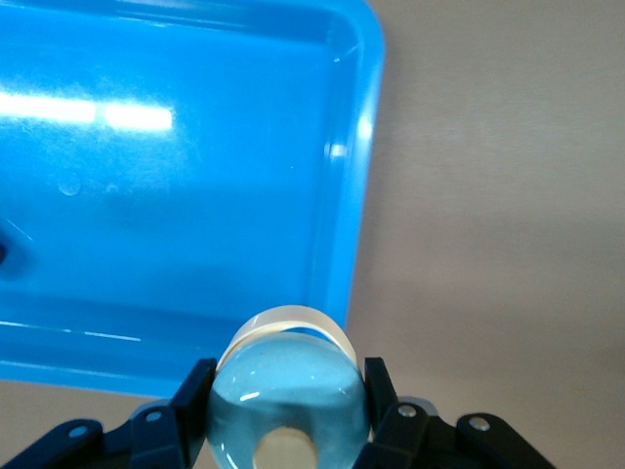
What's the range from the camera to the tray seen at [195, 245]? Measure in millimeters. approximately 259 mm
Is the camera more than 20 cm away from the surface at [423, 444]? no
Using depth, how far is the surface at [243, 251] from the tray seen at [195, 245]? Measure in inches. approximately 1.3 in
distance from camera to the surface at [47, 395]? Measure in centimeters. approximately 28.6 cm
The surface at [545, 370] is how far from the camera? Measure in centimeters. approximately 27.7 cm
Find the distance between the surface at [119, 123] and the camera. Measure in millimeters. approximately 247 mm
